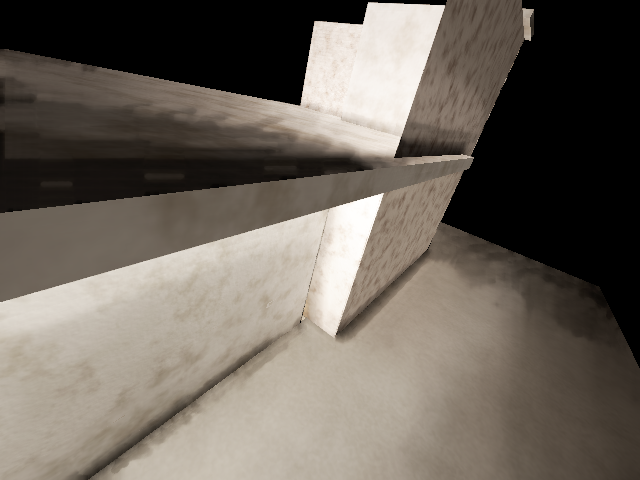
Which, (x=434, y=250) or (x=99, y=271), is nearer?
(x=99, y=271)

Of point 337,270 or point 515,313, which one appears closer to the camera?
point 337,270

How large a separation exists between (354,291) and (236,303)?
1.483 metres

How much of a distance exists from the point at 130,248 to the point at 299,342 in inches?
110.81

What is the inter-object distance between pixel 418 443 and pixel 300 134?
303.0 cm

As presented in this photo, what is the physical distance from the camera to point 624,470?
9.032 ft

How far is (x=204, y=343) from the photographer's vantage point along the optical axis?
7.213ft

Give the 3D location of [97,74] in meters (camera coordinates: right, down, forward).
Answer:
(-2.565, -1.908, 3.161)

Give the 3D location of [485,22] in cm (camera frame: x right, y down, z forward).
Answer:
(166.7, -219.1, 276.2)

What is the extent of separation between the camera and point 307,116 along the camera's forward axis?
15.323ft

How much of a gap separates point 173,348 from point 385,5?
618.8 centimetres

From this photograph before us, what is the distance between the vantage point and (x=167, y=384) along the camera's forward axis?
2065 mm

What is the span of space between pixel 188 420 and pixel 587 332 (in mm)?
6388

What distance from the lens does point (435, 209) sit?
16.701 ft

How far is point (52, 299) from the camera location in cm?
122.1

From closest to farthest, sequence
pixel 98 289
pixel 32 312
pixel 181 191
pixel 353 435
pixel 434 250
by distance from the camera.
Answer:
pixel 181 191
pixel 32 312
pixel 98 289
pixel 353 435
pixel 434 250

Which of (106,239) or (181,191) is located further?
(181,191)

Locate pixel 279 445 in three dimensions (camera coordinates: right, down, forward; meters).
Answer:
(-0.337, 1.712, 2.284)

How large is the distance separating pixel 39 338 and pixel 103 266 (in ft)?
3.209

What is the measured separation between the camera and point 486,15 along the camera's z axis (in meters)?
2.696

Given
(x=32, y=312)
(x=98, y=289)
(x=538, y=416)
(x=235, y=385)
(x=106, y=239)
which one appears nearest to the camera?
(x=106, y=239)

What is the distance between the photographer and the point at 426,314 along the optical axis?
4.300m

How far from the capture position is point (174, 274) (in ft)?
5.506
